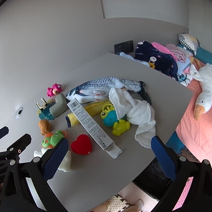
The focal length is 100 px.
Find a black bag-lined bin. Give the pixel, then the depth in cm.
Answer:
[151,181], 60.7 cm

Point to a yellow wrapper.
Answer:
(75, 120)

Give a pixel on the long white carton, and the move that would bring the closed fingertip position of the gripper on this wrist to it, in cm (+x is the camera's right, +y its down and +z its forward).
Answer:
[91,126], offset (-3.5, 0.2, 7.9)

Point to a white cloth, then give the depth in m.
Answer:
(135,112), 0.206 m

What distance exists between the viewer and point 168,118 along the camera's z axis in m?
0.226

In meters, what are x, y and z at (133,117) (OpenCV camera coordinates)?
(0.060, 0.024, 0.211)

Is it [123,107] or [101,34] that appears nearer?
[123,107]

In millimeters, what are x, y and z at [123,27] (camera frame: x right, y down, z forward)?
(106, -498, 477)

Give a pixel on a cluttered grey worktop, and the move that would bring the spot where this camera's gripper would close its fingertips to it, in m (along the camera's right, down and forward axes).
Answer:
(93, 171), offset (-0.033, 0.095, 0.050)

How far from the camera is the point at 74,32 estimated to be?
355 millimetres

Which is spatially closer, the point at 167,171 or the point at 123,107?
the point at 167,171

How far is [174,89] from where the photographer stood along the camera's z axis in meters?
0.284

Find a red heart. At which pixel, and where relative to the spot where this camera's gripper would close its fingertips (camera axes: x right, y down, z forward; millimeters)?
(81,144), offset (-58, 41, 72)

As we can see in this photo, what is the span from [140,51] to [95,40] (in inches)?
11.74

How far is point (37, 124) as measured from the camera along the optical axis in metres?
0.281

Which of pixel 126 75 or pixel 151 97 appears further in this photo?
pixel 126 75

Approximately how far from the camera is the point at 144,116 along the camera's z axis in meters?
0.192

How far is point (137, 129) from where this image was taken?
207mm

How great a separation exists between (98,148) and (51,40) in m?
0.453

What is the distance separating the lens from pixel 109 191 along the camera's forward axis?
0.477ft

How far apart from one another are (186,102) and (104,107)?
25.8cm

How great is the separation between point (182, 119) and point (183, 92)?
1.696 feet

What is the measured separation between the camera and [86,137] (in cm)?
21.1
